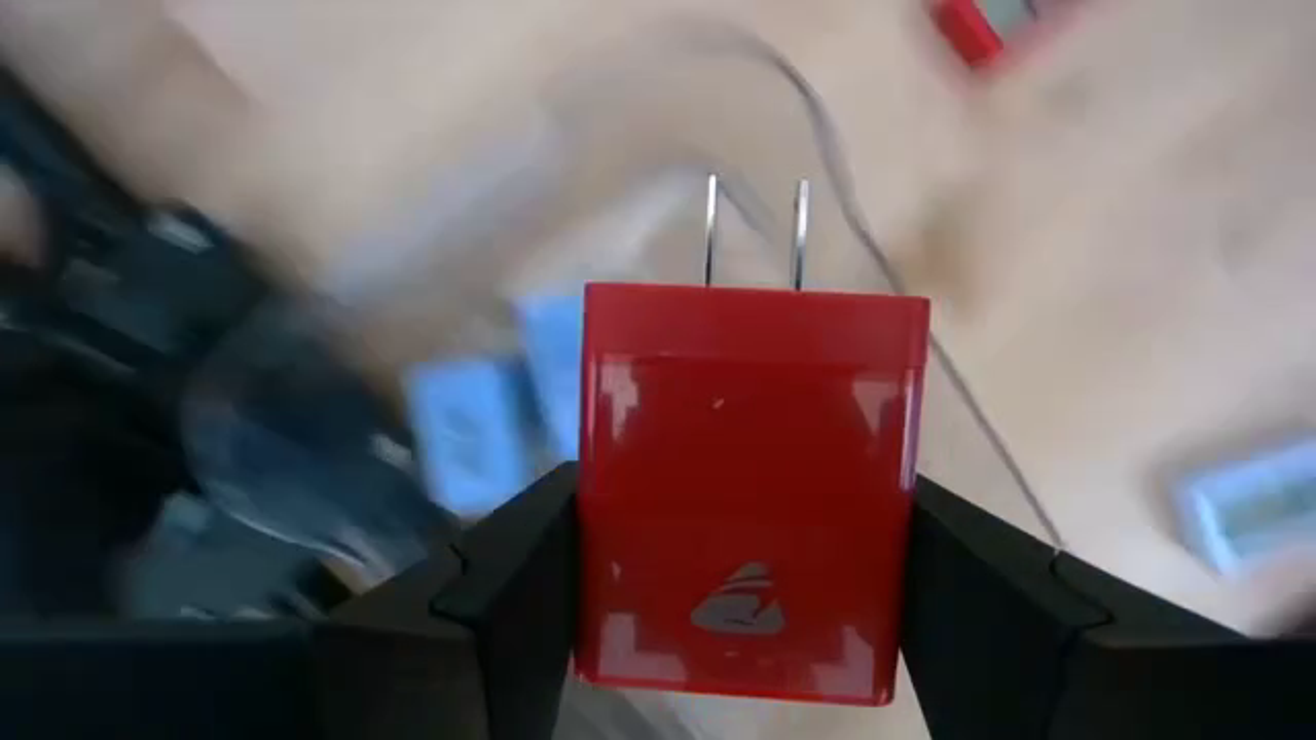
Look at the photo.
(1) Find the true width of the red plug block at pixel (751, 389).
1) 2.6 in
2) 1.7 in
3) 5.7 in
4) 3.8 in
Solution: 2) 1.7 in
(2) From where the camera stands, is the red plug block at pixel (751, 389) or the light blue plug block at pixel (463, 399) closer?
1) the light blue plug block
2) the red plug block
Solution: 2) the red plug block
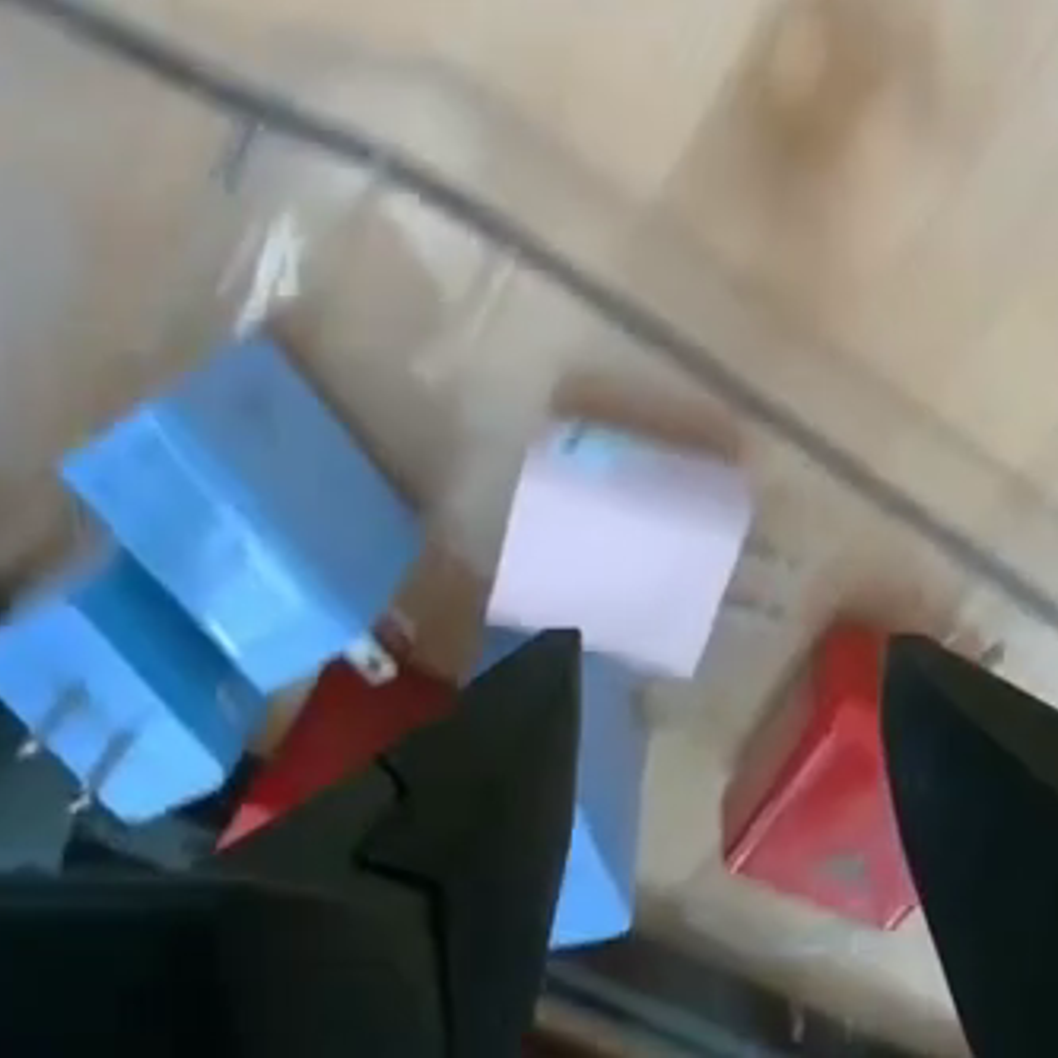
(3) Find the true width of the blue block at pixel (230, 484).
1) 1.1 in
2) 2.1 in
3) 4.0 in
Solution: 2) 2.1 in
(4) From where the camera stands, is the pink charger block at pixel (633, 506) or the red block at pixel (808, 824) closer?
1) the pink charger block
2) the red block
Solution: 1) the pink charger block
